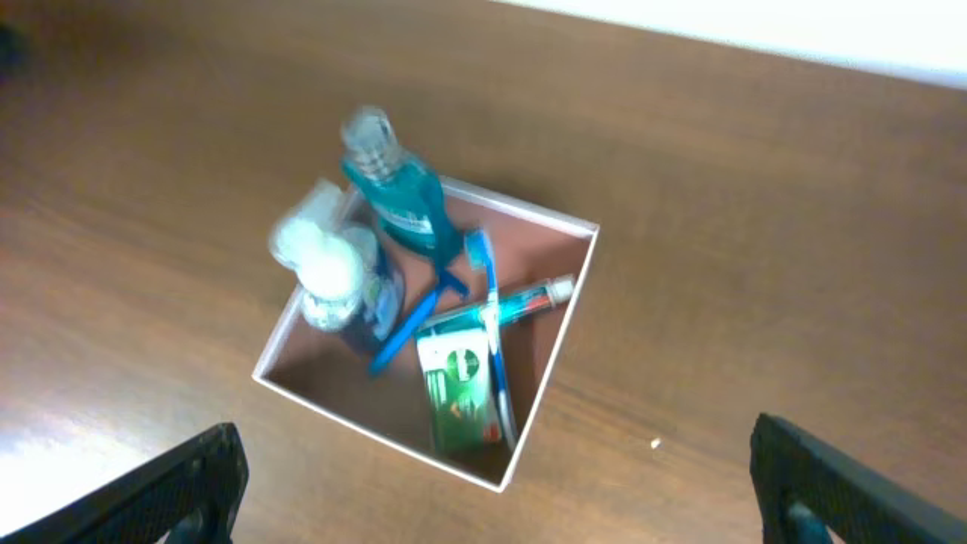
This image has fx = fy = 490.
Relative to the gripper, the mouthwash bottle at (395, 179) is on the left.
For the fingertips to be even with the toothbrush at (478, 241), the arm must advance 33.0 centimetres.
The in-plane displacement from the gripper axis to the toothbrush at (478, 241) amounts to 0.3 centimetres left and 8.4 centimetres down.
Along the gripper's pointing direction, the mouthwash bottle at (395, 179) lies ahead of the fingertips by 25.4 centimetres.
